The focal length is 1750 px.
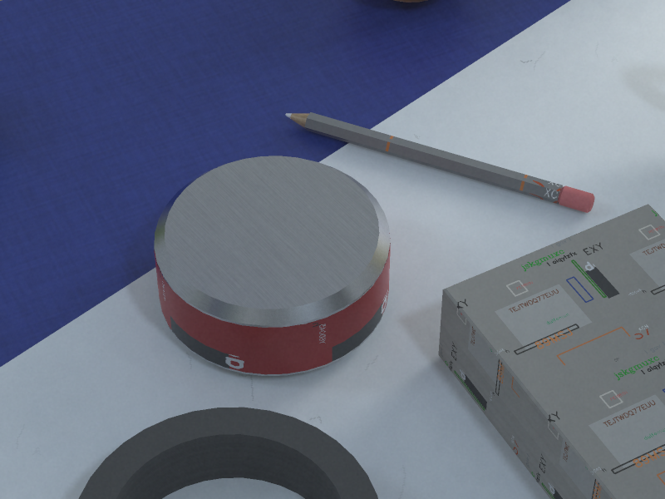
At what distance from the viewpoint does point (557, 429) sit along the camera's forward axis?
56.4 cm

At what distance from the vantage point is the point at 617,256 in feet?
2.022

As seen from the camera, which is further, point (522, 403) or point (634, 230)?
point (634, 230)

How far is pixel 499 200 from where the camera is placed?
2.256 ft

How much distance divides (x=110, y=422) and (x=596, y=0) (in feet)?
1.004

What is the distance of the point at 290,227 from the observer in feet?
2.061

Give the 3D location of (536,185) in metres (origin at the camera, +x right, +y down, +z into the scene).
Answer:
(0.080, -0.025, 0.683)

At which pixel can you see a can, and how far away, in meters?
(273, 265), 0.615 meters

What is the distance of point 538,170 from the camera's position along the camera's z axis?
2.295ft

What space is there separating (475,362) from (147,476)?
0.119 meters

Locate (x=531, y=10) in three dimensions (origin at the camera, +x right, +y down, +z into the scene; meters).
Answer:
(0.088, -0.105, 0.771)

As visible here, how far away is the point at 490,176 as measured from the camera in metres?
0.689

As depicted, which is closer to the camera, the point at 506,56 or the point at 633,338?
the point at 633,338

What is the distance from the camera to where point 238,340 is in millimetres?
609

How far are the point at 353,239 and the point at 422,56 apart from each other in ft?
0.496

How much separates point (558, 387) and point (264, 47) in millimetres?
245

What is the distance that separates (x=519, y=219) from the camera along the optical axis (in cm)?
68.1

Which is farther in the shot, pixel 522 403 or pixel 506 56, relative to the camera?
pixel 506 56
